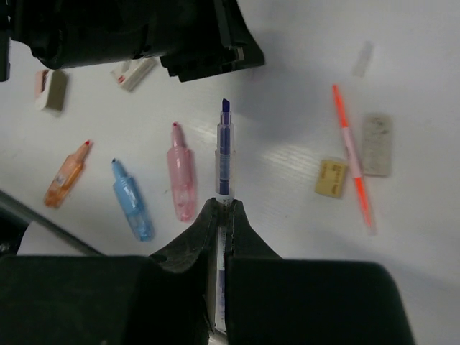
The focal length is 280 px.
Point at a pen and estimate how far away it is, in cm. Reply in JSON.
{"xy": [355, 167], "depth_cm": 25.8}
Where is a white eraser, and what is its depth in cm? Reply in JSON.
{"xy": [377, 136], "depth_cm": 25.0}
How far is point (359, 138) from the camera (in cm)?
26.4
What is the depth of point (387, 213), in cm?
25.1
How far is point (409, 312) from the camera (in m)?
0.239
